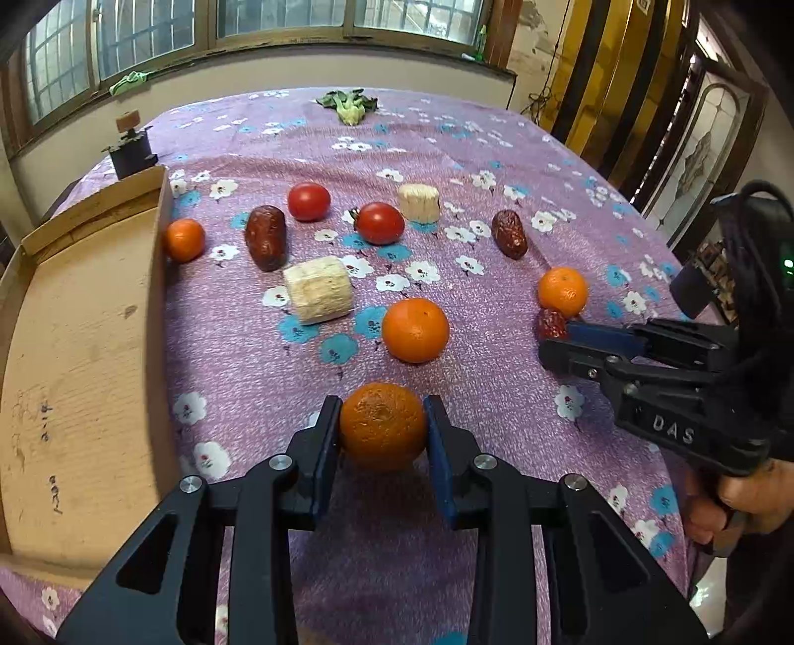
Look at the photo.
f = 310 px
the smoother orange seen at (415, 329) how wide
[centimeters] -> ~3.3 cm
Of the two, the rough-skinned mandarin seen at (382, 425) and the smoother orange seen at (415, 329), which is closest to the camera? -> the rough-skinned mandarin
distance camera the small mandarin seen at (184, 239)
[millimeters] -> ~170 mm
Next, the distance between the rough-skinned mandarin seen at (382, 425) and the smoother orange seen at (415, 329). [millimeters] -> ~56 mm
